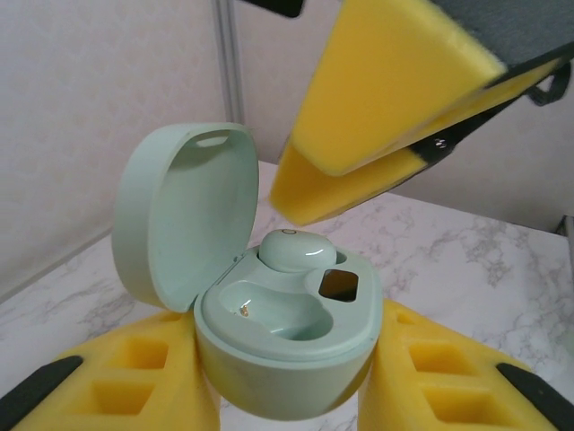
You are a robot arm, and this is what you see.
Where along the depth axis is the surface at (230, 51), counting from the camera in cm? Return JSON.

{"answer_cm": 79.1}

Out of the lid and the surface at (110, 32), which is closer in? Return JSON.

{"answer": "lid"}

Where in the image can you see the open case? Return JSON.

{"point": [296, 360]}

